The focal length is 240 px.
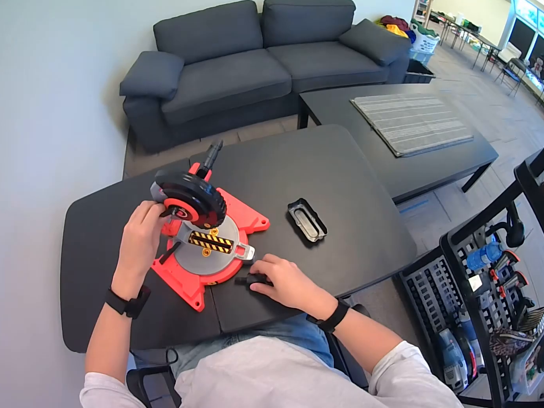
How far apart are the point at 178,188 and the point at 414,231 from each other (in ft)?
4.169

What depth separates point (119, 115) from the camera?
1.071 m

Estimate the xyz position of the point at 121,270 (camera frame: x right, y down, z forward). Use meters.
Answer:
(-0.246, 0.107, 0.328)

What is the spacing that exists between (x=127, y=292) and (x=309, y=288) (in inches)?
12.08

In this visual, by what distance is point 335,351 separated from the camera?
1.762 feet

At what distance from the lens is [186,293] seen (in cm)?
44.1

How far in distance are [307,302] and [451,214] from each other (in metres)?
1.387

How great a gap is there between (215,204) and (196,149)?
1178mm

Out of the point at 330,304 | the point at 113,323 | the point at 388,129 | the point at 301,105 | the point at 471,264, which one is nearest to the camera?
the point at 113,323

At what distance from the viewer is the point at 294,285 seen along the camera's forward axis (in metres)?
0.400

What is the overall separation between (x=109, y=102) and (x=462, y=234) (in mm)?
1673

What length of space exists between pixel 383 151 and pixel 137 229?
0.982 m

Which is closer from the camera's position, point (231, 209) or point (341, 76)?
point (231, 209)

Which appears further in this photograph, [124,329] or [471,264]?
[471,264]

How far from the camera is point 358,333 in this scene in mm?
356

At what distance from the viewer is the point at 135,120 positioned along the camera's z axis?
128.8 centimetres

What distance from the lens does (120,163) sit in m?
1.196

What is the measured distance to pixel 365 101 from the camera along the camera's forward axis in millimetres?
1141

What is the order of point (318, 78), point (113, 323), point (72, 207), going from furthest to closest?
point (318, 78) > point (72, 207) > point (113, 323)

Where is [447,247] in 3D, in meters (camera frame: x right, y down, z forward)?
(0.612, 0.149, 0.675)

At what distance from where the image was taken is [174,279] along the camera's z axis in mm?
449

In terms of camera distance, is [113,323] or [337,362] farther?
[337,362]

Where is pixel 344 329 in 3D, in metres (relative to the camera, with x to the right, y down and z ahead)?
(0.123, 0.214, 0.361)
